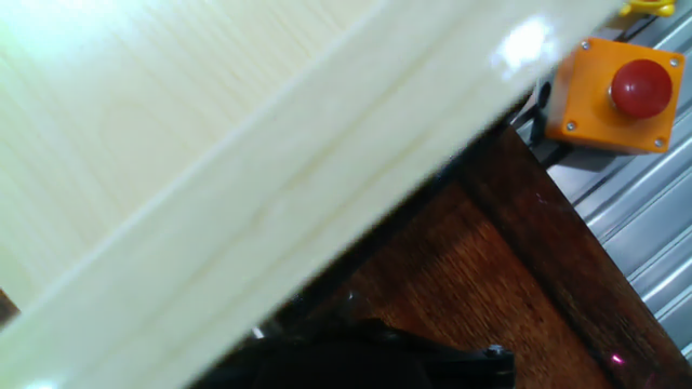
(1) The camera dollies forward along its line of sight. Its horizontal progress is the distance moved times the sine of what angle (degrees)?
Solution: About 1 deg
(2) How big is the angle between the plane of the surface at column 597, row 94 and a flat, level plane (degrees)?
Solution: About 9 deg
